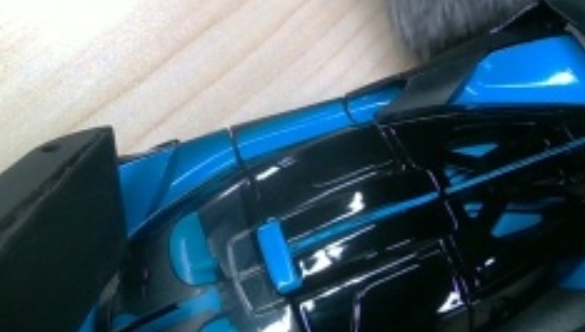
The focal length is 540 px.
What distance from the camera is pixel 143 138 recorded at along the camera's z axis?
135mm

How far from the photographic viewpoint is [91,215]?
0.256 ft

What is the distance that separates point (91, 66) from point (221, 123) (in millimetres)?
40

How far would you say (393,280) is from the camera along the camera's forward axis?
0.09 meters

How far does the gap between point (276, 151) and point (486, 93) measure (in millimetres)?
44

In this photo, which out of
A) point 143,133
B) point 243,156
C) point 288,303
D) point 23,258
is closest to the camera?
point 23,258

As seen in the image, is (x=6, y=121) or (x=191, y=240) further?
(x=6, y=121)

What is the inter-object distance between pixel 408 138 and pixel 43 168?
59mm

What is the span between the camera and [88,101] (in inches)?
5.51

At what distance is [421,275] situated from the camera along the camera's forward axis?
0.283 feet

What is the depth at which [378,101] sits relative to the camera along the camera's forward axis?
11.1 centimetres

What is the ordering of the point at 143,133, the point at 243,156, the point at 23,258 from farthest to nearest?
the point at 143,133 → the point at 243,156 → the point at 23,258

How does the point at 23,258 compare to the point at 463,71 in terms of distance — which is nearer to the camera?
the point at 23,258

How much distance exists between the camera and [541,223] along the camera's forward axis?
0.09 m

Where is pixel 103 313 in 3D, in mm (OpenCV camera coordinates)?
(-31, 24, 94)

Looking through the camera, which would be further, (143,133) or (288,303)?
(143,133)

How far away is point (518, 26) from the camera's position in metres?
0.11

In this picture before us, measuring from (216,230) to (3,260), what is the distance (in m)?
0.04

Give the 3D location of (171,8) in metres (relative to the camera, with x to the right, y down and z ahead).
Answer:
(-0.034, -0.045, 0.153)

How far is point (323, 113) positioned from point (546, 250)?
0.05m

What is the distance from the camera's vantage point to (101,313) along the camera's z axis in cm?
9.4

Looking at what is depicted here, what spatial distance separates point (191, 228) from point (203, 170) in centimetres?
1.2

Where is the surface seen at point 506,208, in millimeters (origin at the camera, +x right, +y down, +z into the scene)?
(37, 7, 93)
